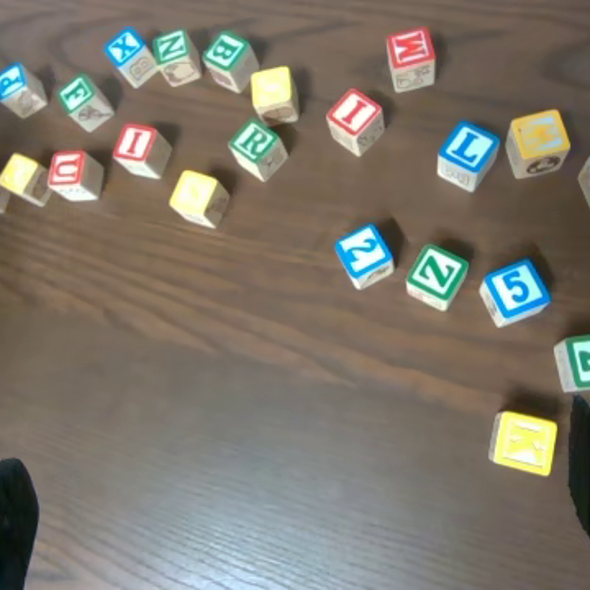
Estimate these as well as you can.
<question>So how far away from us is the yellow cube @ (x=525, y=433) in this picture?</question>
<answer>Looks like 30.5 cm.</answer>
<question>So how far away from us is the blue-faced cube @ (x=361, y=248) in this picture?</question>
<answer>Looks like 35.5 cm.</answer>
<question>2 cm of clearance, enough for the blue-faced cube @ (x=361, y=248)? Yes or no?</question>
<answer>no</answer>
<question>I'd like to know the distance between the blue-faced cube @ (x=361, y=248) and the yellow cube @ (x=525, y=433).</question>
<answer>Estimated: 15.0 cm.</answer>
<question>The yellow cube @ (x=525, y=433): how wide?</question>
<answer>3.3 cm, roughly.</answer>
